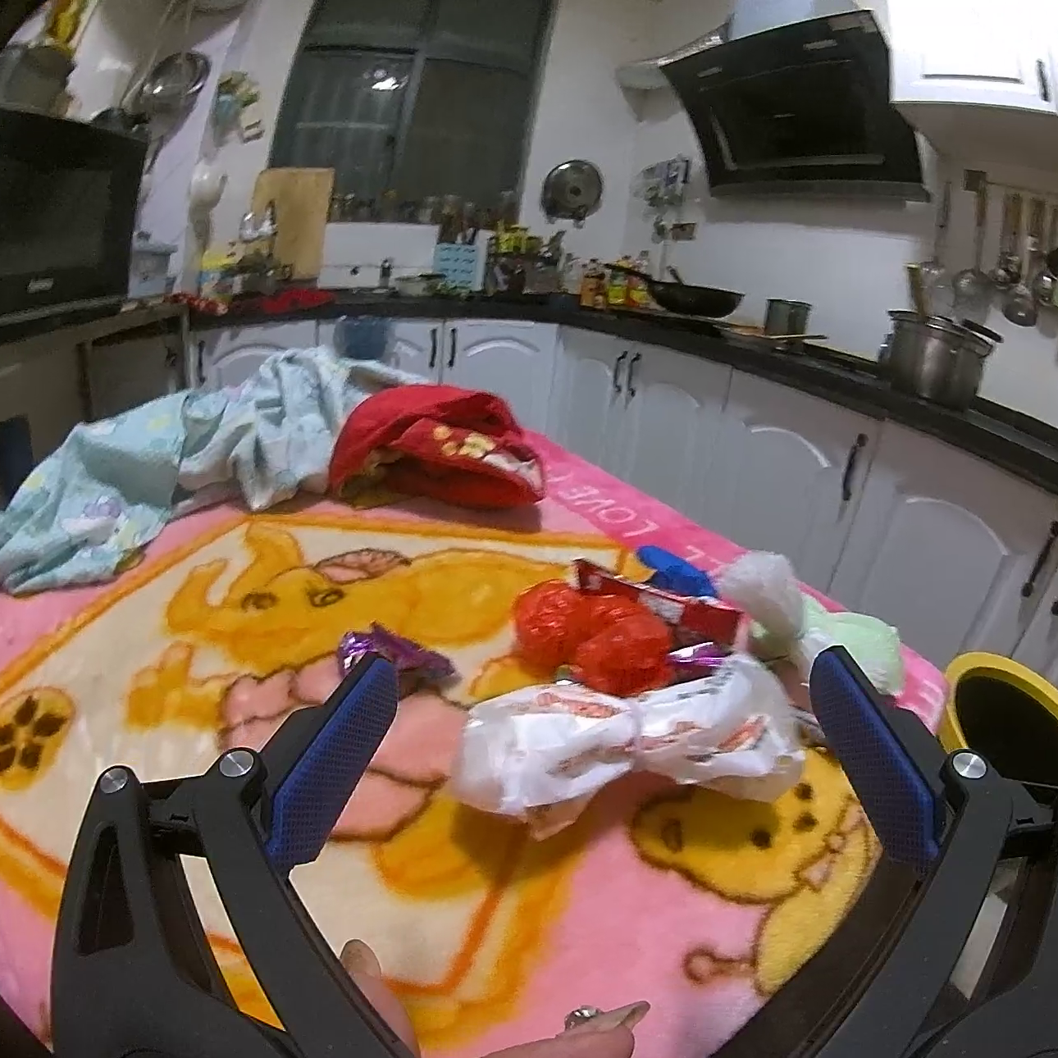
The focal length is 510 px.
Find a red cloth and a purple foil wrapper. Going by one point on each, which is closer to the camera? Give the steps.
Red cloth: at (440, 442), depth ≈ 45.8 cm
Purple foil wrapper: at (417, 664), depth ≈ 27.6 cm
Depths: 27.6 < 45.8
Closer to the camera: purple foil wrapper
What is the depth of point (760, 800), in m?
0.22
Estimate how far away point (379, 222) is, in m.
1.67
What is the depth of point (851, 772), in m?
0.09
